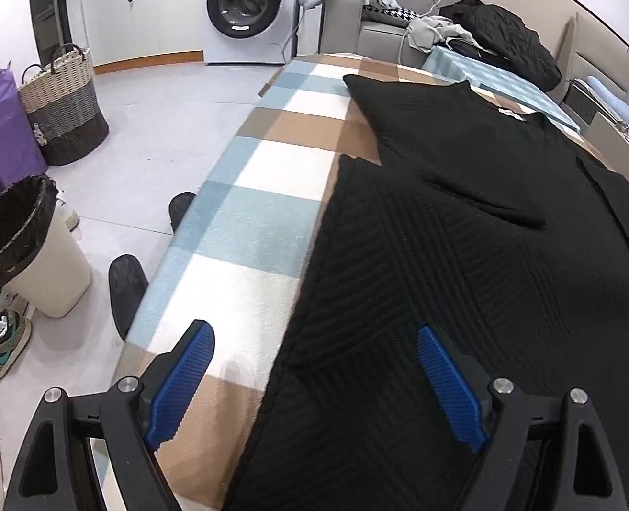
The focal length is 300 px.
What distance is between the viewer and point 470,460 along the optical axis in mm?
108

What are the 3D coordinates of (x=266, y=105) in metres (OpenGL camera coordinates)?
(-0.054, 0.170, -0.304)

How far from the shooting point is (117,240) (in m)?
0.78

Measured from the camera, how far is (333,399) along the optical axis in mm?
129

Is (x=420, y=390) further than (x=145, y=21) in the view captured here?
No

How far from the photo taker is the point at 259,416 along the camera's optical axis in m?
0.12

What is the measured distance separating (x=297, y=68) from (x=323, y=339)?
1.355ft

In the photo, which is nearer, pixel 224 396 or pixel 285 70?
pixel 224 396

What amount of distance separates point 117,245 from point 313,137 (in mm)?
793

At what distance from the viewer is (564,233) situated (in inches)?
8.33

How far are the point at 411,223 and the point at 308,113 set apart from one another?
0.607ft

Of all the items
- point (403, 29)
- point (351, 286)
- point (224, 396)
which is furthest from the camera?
point (403, 29)

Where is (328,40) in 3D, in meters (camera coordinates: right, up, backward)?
(0.078, 1.183, -1.328)

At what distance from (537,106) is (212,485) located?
1372 mm

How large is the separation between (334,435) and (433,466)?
0.175 ft

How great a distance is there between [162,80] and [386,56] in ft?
4.70

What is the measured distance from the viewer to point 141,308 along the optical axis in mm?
152

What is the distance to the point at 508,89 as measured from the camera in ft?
2.82

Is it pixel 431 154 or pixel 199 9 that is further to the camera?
pixel 199 9

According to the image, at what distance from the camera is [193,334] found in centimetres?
10.0

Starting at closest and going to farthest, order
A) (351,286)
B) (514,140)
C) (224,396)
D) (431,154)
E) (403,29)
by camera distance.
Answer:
1. (224,396)
2. (351,286)
3. (431,154)
4. (514,140)
5. (403,29)

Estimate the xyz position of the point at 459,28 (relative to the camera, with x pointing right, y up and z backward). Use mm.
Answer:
(771, 1191, -1083)

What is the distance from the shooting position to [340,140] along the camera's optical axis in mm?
264
